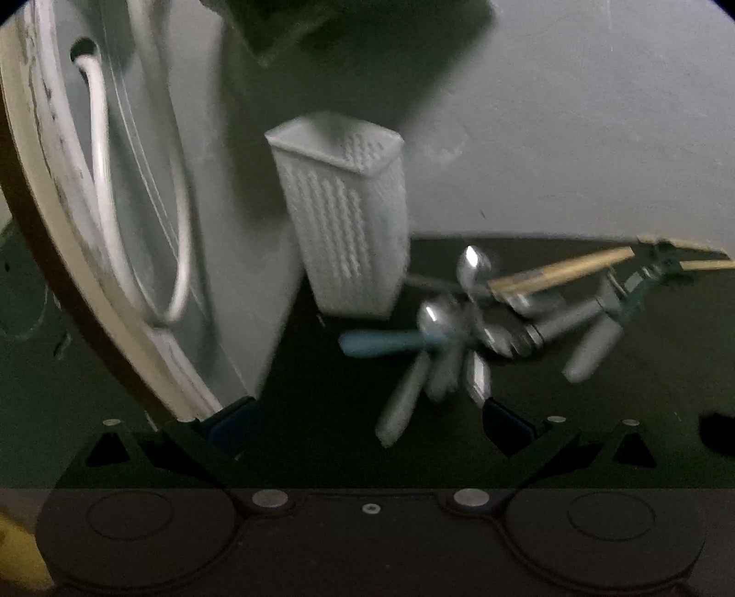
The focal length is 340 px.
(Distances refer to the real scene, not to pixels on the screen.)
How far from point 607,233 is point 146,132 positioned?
2.081ft

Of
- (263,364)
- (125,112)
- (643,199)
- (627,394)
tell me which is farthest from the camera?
(263,364)

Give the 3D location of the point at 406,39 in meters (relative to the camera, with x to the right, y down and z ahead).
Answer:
(0.036, -0.278, 0.264)

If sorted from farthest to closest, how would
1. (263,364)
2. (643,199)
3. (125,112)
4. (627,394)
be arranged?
(263,364) → (643,199) → (125,112) → (627,394)

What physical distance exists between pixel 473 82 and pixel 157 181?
0.42 meters

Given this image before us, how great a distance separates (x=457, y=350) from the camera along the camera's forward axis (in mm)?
271

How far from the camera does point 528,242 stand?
38.9 centimetres

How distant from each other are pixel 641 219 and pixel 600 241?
0.285ft

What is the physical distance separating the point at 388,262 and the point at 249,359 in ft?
1.38

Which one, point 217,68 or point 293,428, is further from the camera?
point 217,68

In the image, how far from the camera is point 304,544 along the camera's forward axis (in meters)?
0.04

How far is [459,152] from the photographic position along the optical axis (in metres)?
0.35

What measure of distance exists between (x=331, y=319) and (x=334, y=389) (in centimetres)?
8.0

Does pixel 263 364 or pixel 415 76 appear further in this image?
pixel 263 364

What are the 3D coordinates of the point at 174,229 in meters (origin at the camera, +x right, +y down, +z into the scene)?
(-0.291, -0.126, 0.440)

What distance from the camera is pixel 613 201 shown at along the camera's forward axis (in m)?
0.35

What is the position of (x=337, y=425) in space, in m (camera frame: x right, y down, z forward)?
(-0.024, 0.079, 0.237)

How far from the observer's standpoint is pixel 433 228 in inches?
16.38

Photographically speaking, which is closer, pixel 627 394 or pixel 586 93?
pixel 627 394

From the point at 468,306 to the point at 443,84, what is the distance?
0.23 metres

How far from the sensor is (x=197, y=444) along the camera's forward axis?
0.255 feet

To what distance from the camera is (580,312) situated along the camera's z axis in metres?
0.28

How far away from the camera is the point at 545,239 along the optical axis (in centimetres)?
39.1
